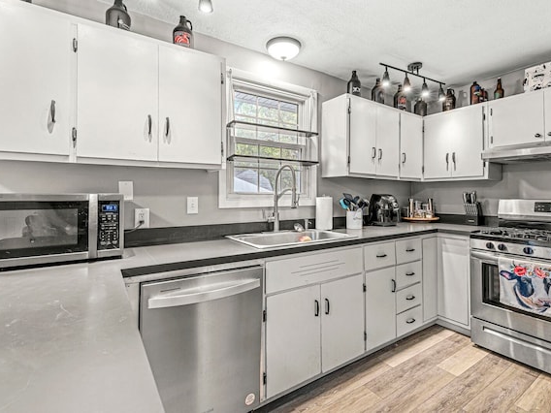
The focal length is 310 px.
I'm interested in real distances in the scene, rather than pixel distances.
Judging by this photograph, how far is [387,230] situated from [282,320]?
1347mm

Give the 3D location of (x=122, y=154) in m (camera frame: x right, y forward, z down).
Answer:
(-0.85, 1.72, -0.29)

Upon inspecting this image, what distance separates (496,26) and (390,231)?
1678mm

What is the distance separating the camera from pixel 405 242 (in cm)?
255

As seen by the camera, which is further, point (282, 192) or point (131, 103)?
point (282, 192)

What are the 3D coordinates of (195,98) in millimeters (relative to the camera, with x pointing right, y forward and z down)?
(-496, 1920, -674)

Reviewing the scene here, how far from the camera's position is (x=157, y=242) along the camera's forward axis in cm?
207

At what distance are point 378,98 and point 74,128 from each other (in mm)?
2634

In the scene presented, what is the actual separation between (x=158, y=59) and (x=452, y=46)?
7.37 ft

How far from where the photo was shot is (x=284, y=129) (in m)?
2.54

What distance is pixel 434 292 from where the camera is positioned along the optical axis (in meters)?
2.82

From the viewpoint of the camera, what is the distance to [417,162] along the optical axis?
3292mm

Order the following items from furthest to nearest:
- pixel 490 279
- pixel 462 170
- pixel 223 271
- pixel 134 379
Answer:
pixel 462 170 > pixel 490 279 > pixel 223 271 > pixel 134 379

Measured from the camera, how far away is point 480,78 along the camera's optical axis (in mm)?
3057

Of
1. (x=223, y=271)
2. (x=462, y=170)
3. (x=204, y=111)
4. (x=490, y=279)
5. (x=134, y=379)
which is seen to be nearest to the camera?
(x=134, y=379)

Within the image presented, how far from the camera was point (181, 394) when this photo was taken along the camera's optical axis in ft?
4.92

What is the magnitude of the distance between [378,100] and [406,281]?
1.78m

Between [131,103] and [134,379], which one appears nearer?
[134,379]

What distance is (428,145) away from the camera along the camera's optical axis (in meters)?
3.30

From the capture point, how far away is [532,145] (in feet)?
8.31

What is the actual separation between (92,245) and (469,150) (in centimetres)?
324

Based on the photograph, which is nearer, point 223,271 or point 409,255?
point 223,271

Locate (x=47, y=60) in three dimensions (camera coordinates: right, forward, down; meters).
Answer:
(-1.12, 1.53, -0.72)
